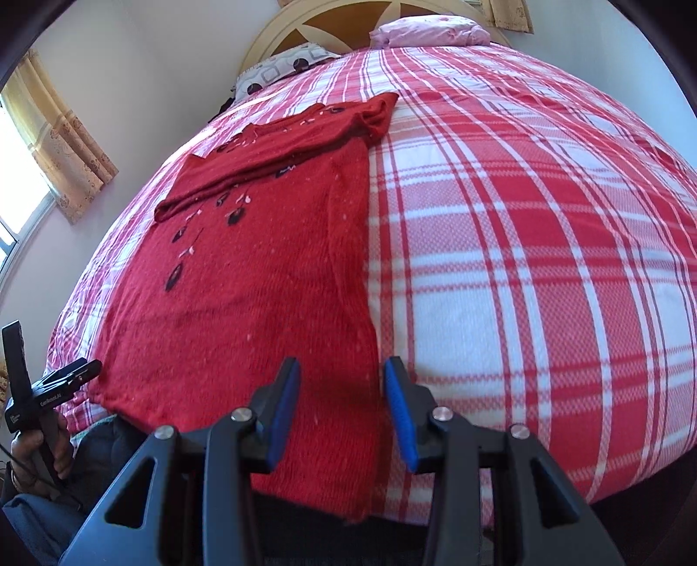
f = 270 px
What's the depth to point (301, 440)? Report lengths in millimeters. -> About 112 mm from the camera.
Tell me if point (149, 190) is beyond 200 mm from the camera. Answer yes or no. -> yes
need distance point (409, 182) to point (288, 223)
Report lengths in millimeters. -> 97 mm or so.
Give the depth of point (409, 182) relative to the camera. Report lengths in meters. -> About 0.18 m.
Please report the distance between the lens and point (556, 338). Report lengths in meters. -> Maybe 0.10 m.
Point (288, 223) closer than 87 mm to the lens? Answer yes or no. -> no
